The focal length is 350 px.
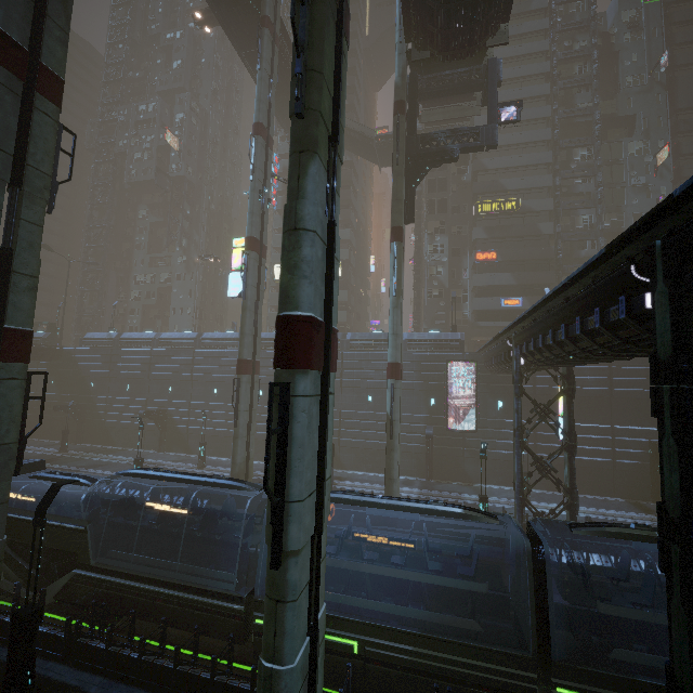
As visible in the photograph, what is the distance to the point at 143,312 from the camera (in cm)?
6131

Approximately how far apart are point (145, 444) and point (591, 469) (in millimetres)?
46238

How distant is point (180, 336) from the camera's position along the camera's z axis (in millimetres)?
41969

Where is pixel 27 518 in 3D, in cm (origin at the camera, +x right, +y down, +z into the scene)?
(-1222, 657, 1327)

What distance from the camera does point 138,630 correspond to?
1266 centimetres

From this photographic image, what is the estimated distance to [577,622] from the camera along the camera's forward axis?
10.8 meters

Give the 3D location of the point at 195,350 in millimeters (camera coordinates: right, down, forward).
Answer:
(-17628, 442, 40438)

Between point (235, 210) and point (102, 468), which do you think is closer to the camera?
point (102, 468)

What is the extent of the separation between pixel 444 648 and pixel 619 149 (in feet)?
185

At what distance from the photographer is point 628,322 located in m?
8.23

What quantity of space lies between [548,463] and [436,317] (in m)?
28.2

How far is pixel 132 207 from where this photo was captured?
63594 millimetres

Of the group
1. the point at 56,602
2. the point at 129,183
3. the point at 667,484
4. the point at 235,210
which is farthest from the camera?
the point at 235,210

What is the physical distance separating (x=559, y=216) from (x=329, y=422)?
151 ft

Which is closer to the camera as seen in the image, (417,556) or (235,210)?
(417,556)

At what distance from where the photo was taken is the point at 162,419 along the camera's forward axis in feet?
130

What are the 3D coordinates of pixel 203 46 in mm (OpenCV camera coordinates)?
(-26280, -55039, 63469)

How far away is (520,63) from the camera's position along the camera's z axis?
146 feet

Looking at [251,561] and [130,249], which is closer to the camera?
[251,561]

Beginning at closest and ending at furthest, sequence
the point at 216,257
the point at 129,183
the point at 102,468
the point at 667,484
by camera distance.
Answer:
the point at 667,484, the point at 102,468, the point at 216,257, the point at 129,183

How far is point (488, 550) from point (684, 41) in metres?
65.8

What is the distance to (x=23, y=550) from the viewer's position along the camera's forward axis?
43.6 ft

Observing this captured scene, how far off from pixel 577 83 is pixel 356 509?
183ft
